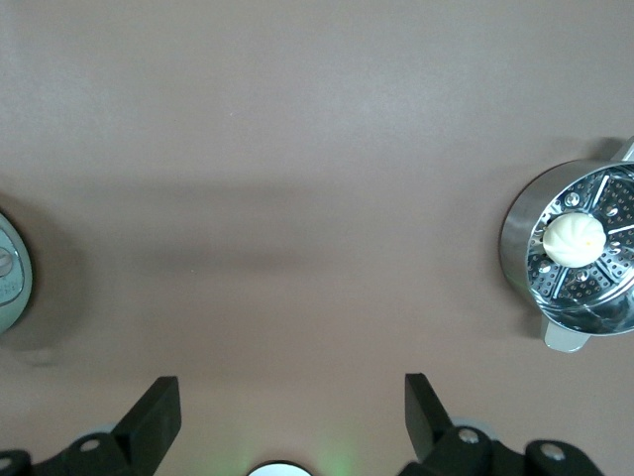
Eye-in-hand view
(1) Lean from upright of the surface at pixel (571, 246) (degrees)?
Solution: about 63°
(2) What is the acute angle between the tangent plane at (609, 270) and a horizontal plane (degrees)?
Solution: about 15°
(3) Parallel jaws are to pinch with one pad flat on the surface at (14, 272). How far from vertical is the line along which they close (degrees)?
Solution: about 88°
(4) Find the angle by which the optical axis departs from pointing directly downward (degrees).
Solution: about 15°
